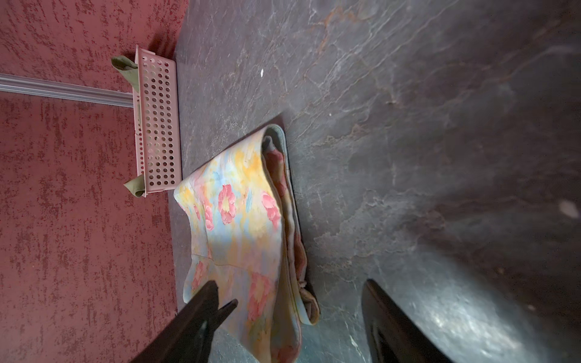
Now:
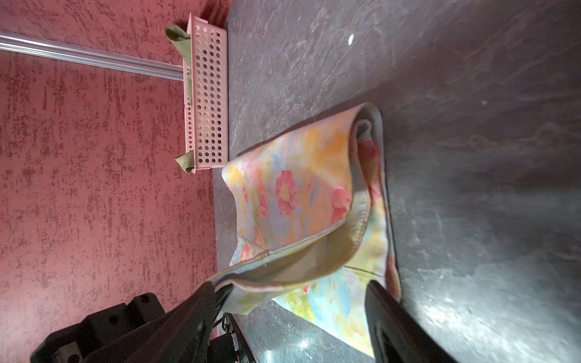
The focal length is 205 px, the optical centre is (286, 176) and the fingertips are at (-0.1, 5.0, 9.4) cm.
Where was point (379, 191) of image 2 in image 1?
[285, 185]
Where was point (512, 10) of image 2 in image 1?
[334, 59]
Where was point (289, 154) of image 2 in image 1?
[226, 170]
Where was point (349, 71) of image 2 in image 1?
[263, 96]
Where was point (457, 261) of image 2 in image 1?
[331, 224]
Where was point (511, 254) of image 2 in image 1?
[352, 211]
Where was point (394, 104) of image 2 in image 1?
[289, 119]
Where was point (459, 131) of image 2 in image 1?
[322, 134]
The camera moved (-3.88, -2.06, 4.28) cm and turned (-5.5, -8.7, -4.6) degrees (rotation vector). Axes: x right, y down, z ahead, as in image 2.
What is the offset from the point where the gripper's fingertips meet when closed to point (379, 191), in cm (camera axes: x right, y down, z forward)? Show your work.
Match in image 1: (285, 185)
Lens distortion: small
Corrected for the turn = (285, 185) rotated by (5.5, 8.7, 4.6) degrees = (316, 166)
Disparity in x = 316 − 379 = -63 px
Pixels from centre = 316 − 286 = 30 px
Depth = (focal length × move right − pixels from centre × move ahead) / disparity = (205 × (-3.88) − 30 × 4.28) / (-63) = (-795.4 − 128.4) / (-63) = -923.8 / (-63) = 14.7 cm
Right of the camera = (x − centre x) × depth / focal length = (379 − 286) × 14.7 / 205 = 6.7 cm
Down from the camera = (y − centre y) × depth / focal length = (191 − 176) × 14.7 / 205 = 1.1 cm
From the fingertips = (right, down, depth) − fingertips = (6.7, 1.1, 14.7) − (-0.1, 5.0, 9.4) = (6.8, -3.9, 5.3) cm
If I closed now, would that point be between the fingertips? no
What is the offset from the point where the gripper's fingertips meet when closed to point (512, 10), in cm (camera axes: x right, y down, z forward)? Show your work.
Match in image 1: (334, 59)
Lens distortion: small
Corrected for the turn = (334, 59) rotated by (5.5, 8.7, 4.6) degrees = (384, 30)
Disparity in x = 384 − 512 = -128 px
Pixels from centre = 384 − 286 = 98 px
Depth = (focal length × move right − pixels from centre × move ahead) / disparity = (205 × (-3.88) − 98 × 4.28) / (-128) = (-795.4 − 419.44) / (-128) = -1214.84 / (-128) = 9.5 cm
Right of the camera ≈ 10.6 cm
Down from the camera ≈ -7.2 cm
From the fingertips = (right, down, depth) − fingertips = (10.6, -7.2, 9.5) − (-0.1, 5.0, 9.4) = (10.7, -12.2, 0.1) cm
If I closed now, would that point be between the fingertips? no
